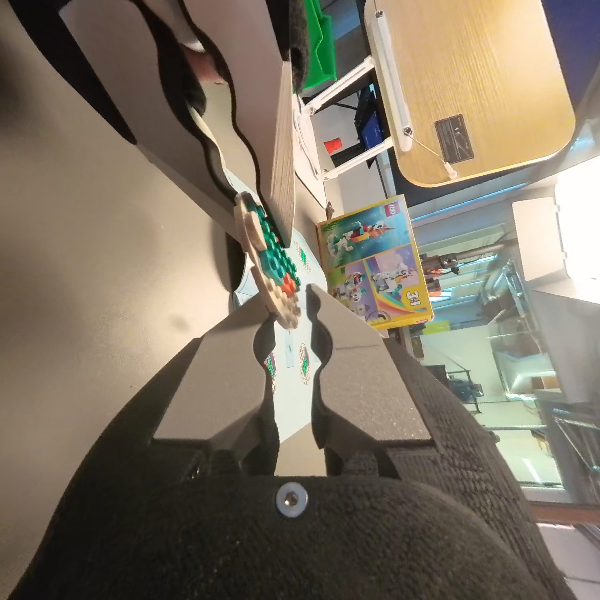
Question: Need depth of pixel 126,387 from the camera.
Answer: approx. 12.4 centimetres

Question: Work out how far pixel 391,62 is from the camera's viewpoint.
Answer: approx. 41.6 centimetres

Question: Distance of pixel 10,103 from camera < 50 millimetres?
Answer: no

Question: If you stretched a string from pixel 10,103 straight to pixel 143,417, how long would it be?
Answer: approx. 14.1 centimetres

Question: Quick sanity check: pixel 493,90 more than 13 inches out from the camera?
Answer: yes

